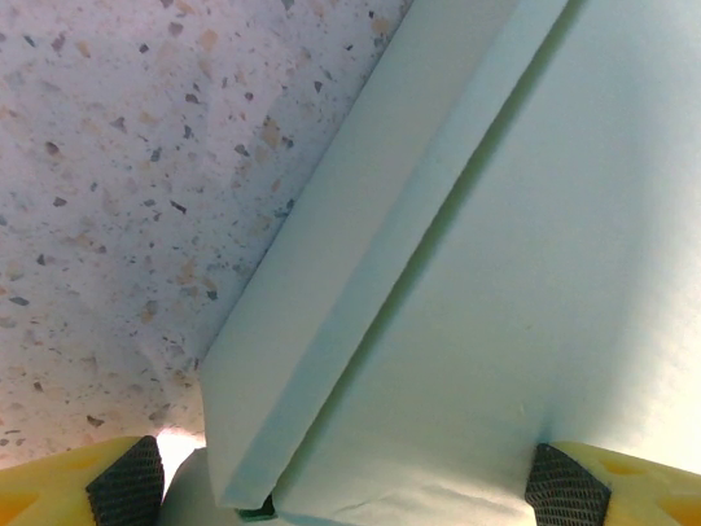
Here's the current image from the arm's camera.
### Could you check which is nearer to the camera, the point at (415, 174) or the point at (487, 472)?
the point at (415, 174)

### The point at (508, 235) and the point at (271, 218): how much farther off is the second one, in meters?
approx. 0.024 m

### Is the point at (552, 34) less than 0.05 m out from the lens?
no

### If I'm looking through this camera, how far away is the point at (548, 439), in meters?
approx. 0.089 m

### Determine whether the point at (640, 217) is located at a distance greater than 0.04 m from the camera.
yes

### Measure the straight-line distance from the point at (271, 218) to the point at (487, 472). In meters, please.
approx. 0.060 m

